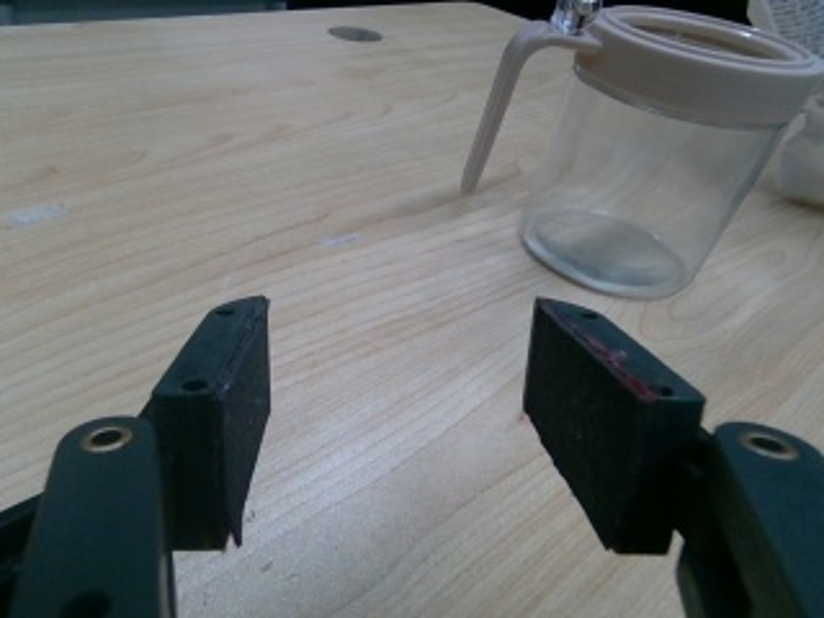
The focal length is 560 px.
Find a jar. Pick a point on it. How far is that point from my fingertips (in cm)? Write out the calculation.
Where the fingertips would meet: at (393, 346), depth ≈ 11.4 cm
Jar: at (655, 155), depth ≈ 19.6 cm
Forward = object depth - fingertip depth = 19.6 - 11.4 = 8.2 cm
Right of the fingertips ≈ 10.0 cm
Down from the fingertips ≈ -6.2 cm
Straight-line distance = sqrt(forward^2 + right^2 + down^2) = sqrt(8.2^2 + 10.0^2 + (-6.2)^2) = 14.3 cm
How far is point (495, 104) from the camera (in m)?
0.22
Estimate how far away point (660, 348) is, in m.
0.21
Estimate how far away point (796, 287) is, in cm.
25.2
